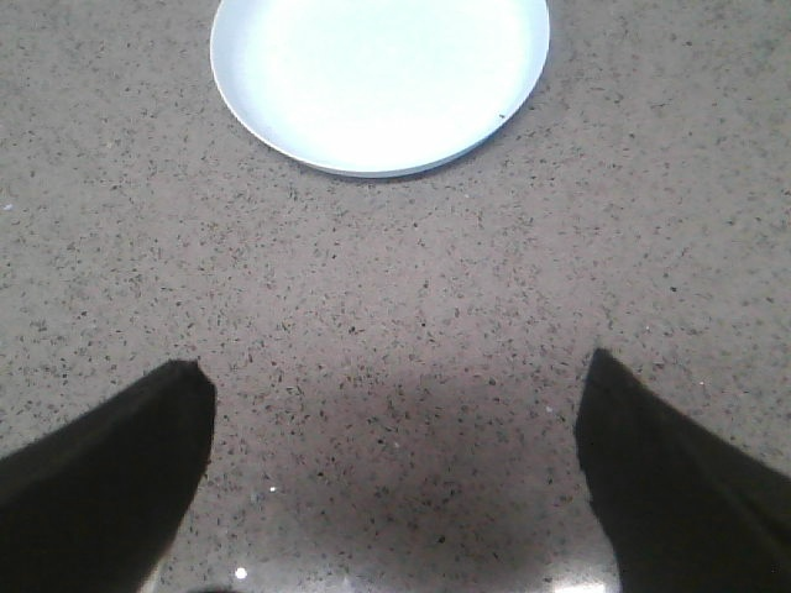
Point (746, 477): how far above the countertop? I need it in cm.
It's 19.1 centimetres up.
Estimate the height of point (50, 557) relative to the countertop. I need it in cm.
It's 19.7 centimetres up.
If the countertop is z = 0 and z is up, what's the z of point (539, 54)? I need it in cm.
Its height is 1.7 centimetres.
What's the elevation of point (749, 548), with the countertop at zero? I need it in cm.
Its height is 19.6 centimetres.
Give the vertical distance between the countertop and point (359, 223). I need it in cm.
It's 0.0 centimetres up.
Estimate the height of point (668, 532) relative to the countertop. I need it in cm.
It's 18.1 centimetres up.
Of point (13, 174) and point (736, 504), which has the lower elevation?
It's point (13, 174).
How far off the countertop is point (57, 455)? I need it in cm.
It's 19.6 centimetres up.
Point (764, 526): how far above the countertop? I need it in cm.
It's 19.7 centimetres up.
